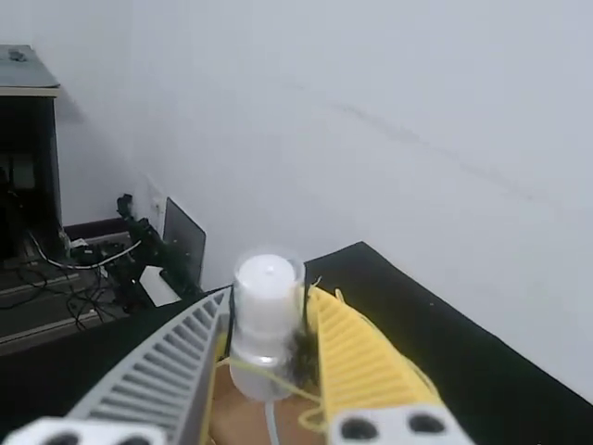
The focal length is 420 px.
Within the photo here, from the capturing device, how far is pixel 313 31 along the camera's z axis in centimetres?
70.0

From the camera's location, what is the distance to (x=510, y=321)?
56.8 centimetres

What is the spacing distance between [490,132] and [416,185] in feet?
0.42

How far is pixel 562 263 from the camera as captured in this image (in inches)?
19.95

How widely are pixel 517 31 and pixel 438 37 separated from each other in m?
0.10

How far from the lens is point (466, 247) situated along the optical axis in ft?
1.94

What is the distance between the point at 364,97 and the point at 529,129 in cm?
24.7

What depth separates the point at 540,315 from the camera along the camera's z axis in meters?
0.54

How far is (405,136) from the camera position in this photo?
0.62 m

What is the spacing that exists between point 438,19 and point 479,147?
17.6cm

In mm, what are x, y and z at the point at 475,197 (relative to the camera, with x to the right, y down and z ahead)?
(241, -37, 566)

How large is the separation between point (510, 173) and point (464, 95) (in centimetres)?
11.6

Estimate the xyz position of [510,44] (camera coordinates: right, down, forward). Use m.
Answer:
(0.251, -0.211, 0.493)

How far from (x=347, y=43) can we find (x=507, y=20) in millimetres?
239

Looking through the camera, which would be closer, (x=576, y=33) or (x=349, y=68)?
(x=576, y=33)

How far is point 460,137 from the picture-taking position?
56.2 centimetres

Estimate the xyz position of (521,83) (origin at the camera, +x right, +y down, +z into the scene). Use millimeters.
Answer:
(264, -166, 494)

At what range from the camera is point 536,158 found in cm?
50.1

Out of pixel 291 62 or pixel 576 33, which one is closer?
pixel 576 33

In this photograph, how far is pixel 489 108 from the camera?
1.728 ft
